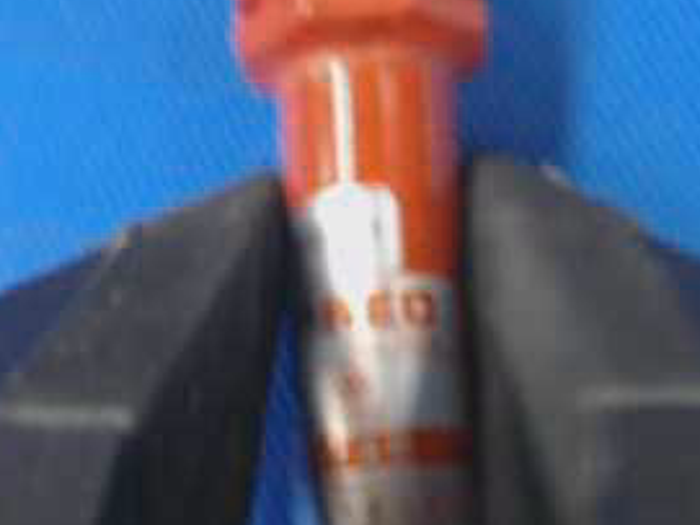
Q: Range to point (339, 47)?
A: 6.0 in
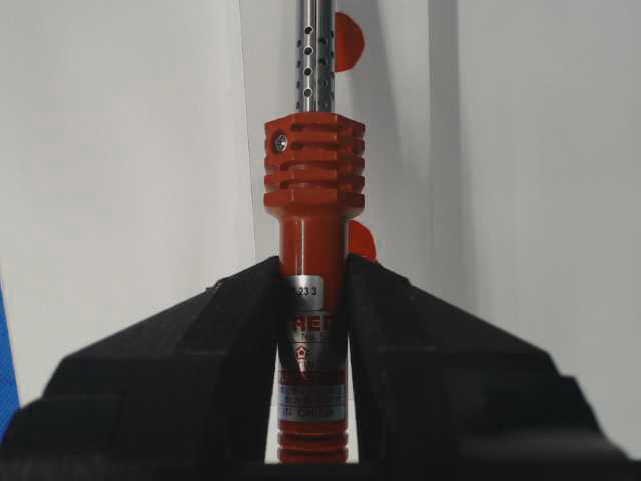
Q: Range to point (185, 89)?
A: 8.8 in
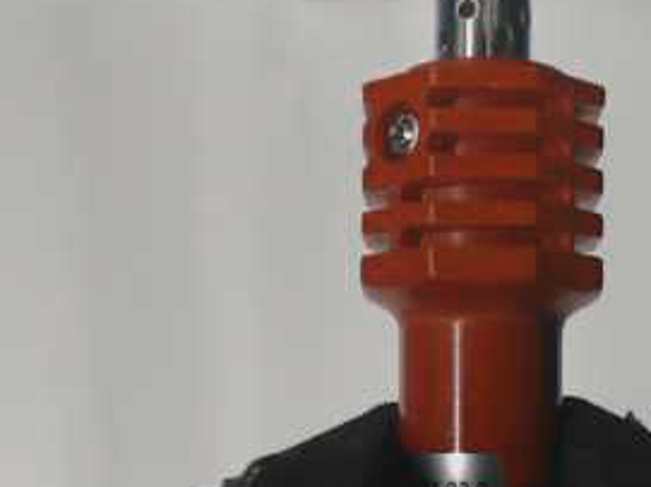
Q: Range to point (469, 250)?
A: 5.8 in
